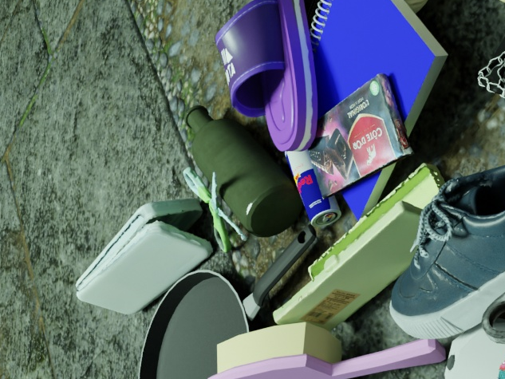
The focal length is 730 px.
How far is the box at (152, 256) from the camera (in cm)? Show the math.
Opposite edges: (78, 299), (200, 202)
Physical span ≈ 20.0 cm
Span in the image = √((200 − 78)² + (299 − 202)²) = 156 px
Distance from the camera = focal length × physical span ÷ span in the image = 730 × 20.0 ÷ 156 = 93.6 cm
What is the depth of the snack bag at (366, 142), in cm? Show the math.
Opposite edges: (310, 158), (399, 111)
Physical span ≈ 9.3 cm
Span in the image = √((399 − 310)² + (158 − 111)²) = 101 px
Distance from the camera = focal length × physical span ÷ span in the image = 730 × 9.3 ÷ 101 = 67.2 cm
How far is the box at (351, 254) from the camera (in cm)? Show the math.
Opposite edges: (279, 325), (440, 174)
Physical span ≈ 20.3 cm
Span in the image = √((440 − 279)² + (325 − 174)²) = 221 px
Distance from the camera = focal length × physical span ÷ span in the image = 730 × 20.3 ÷ 221 = 67.1 cm
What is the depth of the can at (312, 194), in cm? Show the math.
Opposite edges: (299, 151), (328, 226)
Physical span ≈ 8.4 cm
Span in the image = √((328 − 299)² + (226 − 151)²) = 80 px
Distance from the camera = focal length × physical span ÷ span in the image = 730 × 8.4 ÷ 80 = 76.7 cm
